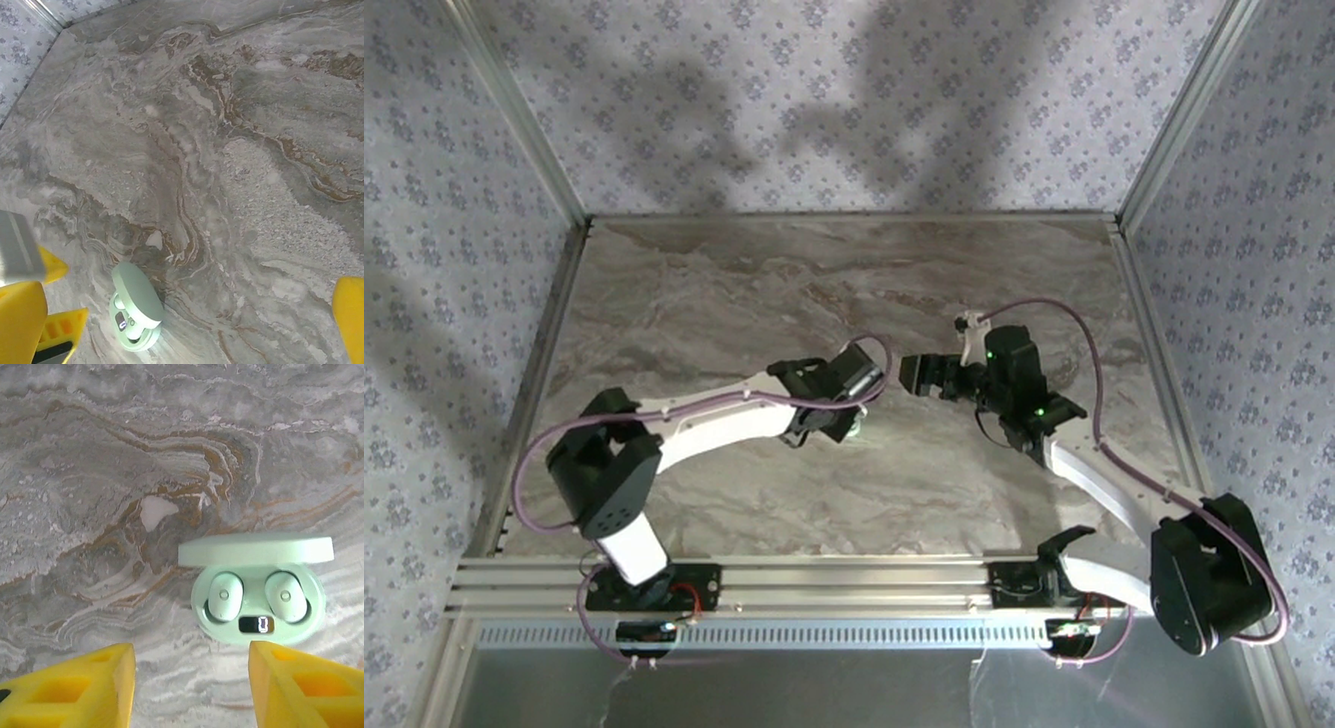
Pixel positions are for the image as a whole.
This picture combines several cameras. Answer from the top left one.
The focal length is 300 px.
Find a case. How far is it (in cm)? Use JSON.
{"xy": [136, 309], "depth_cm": 22.2}
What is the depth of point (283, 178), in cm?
25.6
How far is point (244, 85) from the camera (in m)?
0.328
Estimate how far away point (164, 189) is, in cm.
32.0
